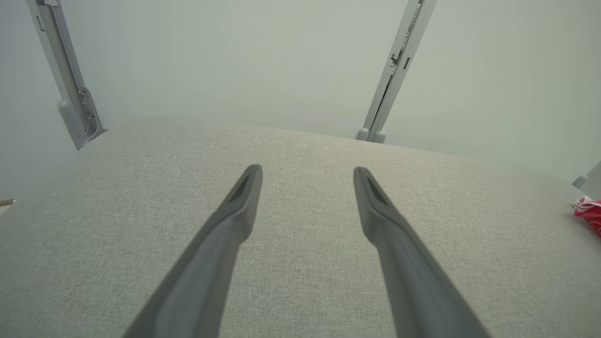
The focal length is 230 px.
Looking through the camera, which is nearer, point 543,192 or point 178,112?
point 543,192

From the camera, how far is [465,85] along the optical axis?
747 millimetres

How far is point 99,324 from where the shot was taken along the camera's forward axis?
17.1 centimetres

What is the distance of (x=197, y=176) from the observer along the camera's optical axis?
0.311m

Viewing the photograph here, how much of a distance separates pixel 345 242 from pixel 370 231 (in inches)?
7.71

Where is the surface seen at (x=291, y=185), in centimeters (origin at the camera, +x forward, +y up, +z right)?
(32.5, -3.4, -1.2)

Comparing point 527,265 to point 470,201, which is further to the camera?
point 470,201

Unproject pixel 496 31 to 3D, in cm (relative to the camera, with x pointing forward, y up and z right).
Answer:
(64.8, 38.7, 58.5)

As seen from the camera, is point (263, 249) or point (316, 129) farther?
point (316, 129)

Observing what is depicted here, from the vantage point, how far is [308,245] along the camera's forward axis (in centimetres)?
25.3

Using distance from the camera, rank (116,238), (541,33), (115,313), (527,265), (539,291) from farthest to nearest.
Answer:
(541,33)
(527,265)
(539,291)
(116,238)
(115,313)

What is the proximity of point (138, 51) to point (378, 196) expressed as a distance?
2.858ft

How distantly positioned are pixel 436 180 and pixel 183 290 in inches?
17.29

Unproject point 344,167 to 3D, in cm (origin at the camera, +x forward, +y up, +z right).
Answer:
(38.2, -1.1, 7.4)

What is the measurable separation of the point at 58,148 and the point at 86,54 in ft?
1.005

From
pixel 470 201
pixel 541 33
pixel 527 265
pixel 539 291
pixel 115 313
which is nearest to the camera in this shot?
pixel 115 313

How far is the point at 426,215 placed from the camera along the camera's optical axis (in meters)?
0.320

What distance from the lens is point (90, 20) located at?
627 mm

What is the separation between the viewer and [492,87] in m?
0.744

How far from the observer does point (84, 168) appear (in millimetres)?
303

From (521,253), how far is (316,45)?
663 millimetres

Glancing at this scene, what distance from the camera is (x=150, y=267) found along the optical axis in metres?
0.210

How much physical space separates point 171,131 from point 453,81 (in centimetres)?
83.8
